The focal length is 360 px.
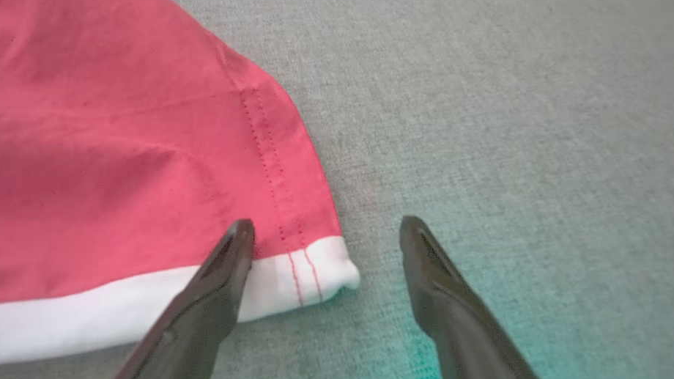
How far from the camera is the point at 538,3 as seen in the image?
0.662 feet

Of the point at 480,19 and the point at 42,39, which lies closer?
the point at 42,39

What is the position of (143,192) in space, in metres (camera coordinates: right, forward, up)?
(-0.061, 0.111, -0.001)

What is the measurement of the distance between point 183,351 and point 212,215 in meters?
0.049

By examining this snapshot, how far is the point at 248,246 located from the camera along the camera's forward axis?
0.097m

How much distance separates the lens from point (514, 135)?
14.1 centimetres

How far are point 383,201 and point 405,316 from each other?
38mm

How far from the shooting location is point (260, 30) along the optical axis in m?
0.172

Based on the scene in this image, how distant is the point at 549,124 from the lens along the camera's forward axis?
145mm

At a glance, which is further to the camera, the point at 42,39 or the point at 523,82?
the point at 523,82

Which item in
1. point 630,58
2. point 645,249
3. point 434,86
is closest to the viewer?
point 645,249

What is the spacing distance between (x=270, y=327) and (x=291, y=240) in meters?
0.025

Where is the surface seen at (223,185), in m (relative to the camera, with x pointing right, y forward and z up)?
(-0.037, 0.116, 0.001)

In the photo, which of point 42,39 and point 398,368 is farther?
point 42,39

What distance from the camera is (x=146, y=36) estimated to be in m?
0.127

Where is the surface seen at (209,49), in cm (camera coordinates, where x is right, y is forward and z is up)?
(-4.8, 13.5, 5.3)

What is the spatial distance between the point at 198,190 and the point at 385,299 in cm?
6.6

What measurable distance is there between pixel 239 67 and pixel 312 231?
2.91 inches

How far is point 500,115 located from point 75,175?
0.153 meters

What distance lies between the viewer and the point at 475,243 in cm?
11.4

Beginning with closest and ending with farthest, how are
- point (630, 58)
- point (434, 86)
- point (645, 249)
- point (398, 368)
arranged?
1. point (398, 368)
2. point (645, 249)
3. point (434, 86)
4. point (630, 58)

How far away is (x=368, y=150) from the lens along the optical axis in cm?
13.2

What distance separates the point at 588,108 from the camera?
152 mm
